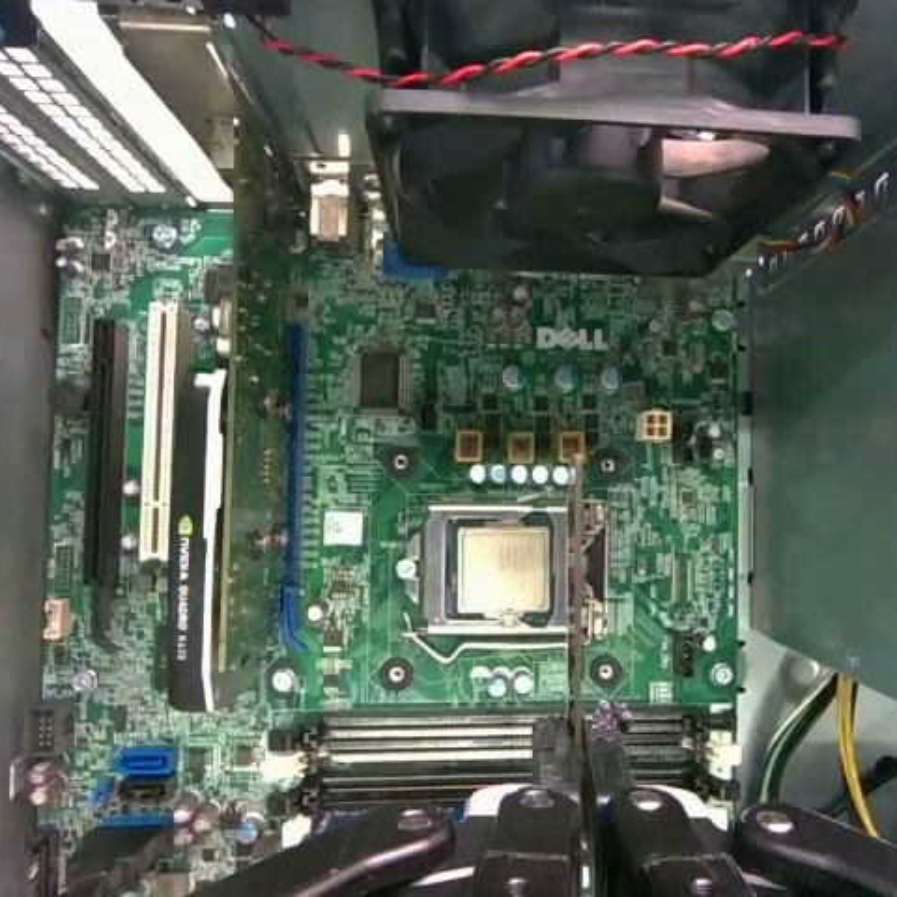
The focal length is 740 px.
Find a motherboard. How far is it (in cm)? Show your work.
Pixel: (355, 477)
Edge pixels: (51, 516), (735, 559)
Span in the image = √((735 − 51)² + (559 − 516)²) = 685 px
Physical span ≈ 24.2 cm
Distance = focal length × physical span / span in the image = 740 × 24.2 / 685 = 26.1 cm
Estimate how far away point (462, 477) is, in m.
0.27
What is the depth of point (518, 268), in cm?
22.4
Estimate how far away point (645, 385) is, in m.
0.28
